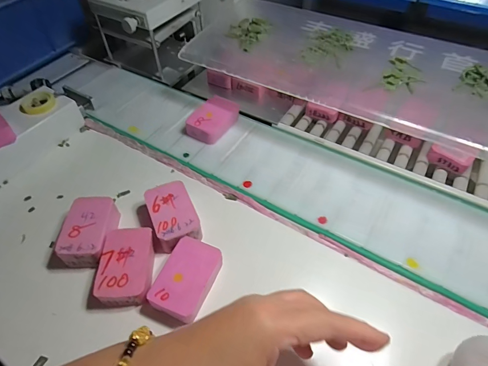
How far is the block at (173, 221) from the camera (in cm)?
35.1
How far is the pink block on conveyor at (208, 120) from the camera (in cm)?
44.4
